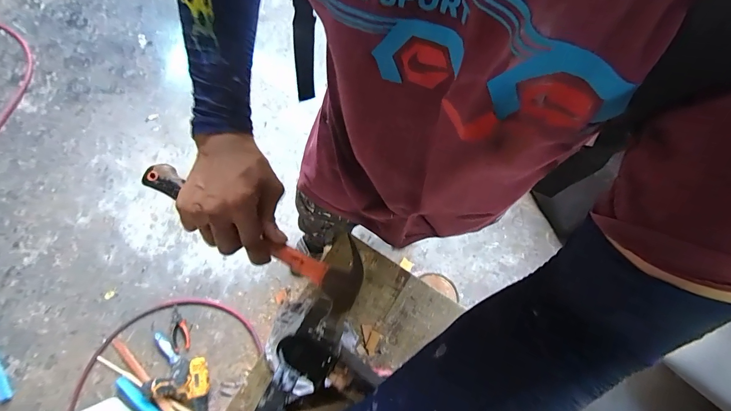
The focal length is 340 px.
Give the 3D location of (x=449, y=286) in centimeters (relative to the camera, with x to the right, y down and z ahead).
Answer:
(25.2, 24.4, 100.8)

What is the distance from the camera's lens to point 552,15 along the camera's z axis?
13.9 cm

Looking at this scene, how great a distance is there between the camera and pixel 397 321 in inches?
28.32

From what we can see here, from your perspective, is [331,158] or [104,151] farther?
[104,151]

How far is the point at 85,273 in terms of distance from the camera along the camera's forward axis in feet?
4.166

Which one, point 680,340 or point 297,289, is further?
point 297,289

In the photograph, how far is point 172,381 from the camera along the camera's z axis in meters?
1.157

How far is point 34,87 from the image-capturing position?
1.398m

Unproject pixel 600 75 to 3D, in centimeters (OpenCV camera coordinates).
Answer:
(10.5, -5.8, 15.0)

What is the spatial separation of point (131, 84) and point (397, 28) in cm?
162.0

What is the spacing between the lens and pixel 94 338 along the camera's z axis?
121.0cm

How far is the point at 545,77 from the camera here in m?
0.168

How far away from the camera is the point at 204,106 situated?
351mm

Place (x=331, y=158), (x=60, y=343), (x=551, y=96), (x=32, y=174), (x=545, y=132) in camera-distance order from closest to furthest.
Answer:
(x=551, y=96) < (x=545, y=132) < (x=331, y=158) < (x=60, y=343) < (x=32, y=174)

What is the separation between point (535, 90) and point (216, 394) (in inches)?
53.87

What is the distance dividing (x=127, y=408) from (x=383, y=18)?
1.493 metres

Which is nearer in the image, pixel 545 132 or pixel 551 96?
pixel 551 96

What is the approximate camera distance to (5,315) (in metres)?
1.234

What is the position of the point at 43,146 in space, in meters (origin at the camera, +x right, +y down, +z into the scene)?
(-1.292, -0.238, 1.351)

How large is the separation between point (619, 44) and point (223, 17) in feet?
1.112

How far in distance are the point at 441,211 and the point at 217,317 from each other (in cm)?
113.3

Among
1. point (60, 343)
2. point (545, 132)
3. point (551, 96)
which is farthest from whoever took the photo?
point (60, 343)

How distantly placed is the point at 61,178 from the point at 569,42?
176.2 cm
